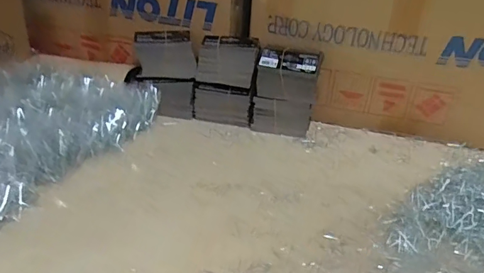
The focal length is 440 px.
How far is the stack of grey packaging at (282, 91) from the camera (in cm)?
78.6
